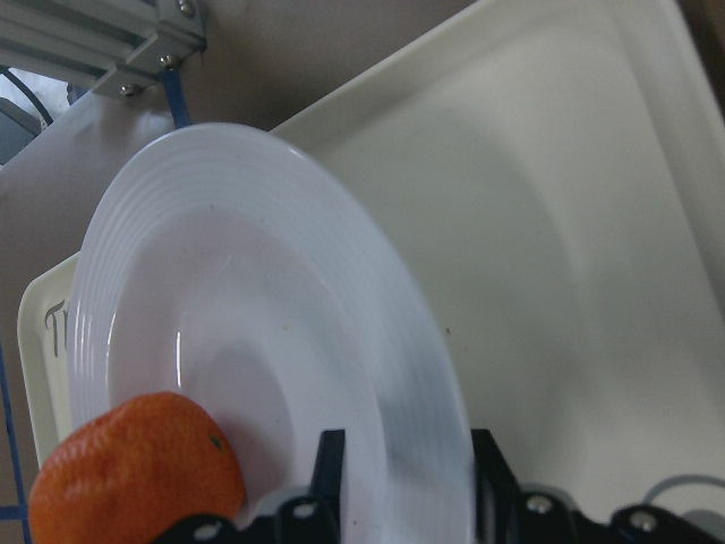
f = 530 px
Say which is nearer to the lens: the orange at [137, 469] or the point at [648, 439]. Tell me briefly. The point at [648, 439], by the look of it.
Of the point at [274, 311] and the tray at [566, 227], which sits deeper in the scene? Answer in a sentence. The point at [274, 311] is further.
Say the depth of the point at [307, 330]. Report lengths in mm. Tell me briefly. Somewhere near 199 mm.
How far away from the viewer does the point at [212, 439] sit in mm? Tell me briefly. Approximately 211 mm.
Estimate the distance from the camera to the point at [377, 151]. Report lengths in mm. Tell me briefly. About 206 mm from the camera.
Can you estimate how far the tray at [566, 227] is from the orange at [137, 469] in mm? Tell me briefly. Around 168 mm.
